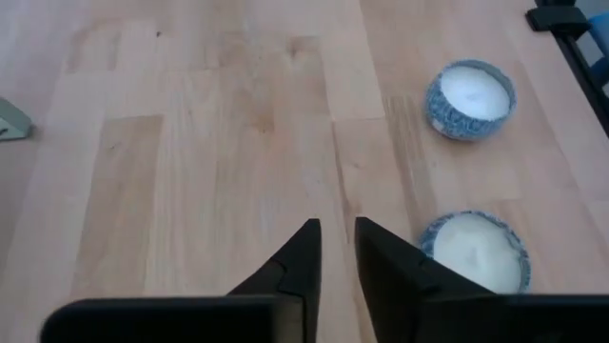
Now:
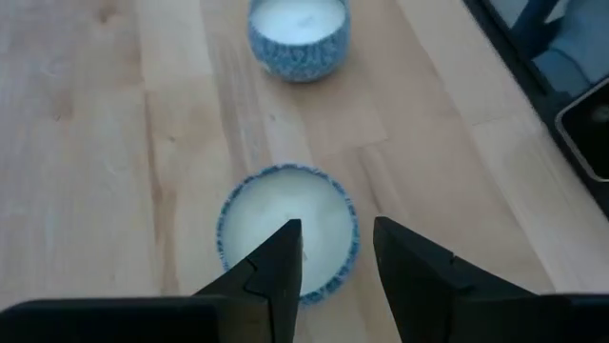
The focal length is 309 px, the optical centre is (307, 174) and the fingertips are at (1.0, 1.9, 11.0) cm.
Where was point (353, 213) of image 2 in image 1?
[525, 256]
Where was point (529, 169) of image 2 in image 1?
out of view
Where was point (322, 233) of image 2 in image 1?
[493, 267]
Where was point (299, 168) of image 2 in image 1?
[476, 214]
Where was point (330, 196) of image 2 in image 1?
[500, 239]
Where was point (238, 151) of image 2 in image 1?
[408, 186]
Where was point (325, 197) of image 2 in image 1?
[496, 239]
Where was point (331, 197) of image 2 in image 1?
[500, 240]
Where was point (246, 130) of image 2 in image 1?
[414, 170]
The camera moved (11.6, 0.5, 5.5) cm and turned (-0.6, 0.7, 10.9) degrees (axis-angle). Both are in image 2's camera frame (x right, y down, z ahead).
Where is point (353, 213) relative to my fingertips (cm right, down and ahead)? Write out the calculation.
Match in image 1: (525, 256)
Lens distortion: small
With the camera's turn undone = (525, 256) rotated by (0.6, -0.7, -10.9) degrees = (530, 210)
Parallax in x = 530 - 353 = 177 px
Pixels from centre = 530 - 307 = 223 px
Depth = (focal length * move right - pixels from centre * move ahead) / parallax = (309 * 11.6 - 223 * 5.5) / 177 = (3584.4 - 1226.5) / 177 = 2357.9 / 177 = 13.3 cm
Right of the camera = (x - centre x) * depth / focal length = (353 - 307) * 13.3 / 309 = 2.0 cm
Down from the camera = (y - centre y) * depth / focal length = (213 - 174) * 13.3 / 309 = 1.7 cm
Offset = (right, down, depth) - fingertips = (2.0, 1.7, 13.3) - (1.0, 1.9, 11.0) = (1.0, -0.2, 2.3) cm
Would closing now pinch that exact spot? no
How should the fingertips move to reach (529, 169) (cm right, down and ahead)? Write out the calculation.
Match in image 1: out of view, so can't triangulate
Estimated depth ≈ 17.0 cm
Right of the camera ≈ 12.4 cm
Down from the camera ≈ -0.3 cm
Offset = (right, down, depth) - fingertips = (12.4, -0.3, 17.0) - (1.0, 1.9, 11.0) = (11.4, -2.2, 6.0) cm
Would closing now pinch that exact spot? no
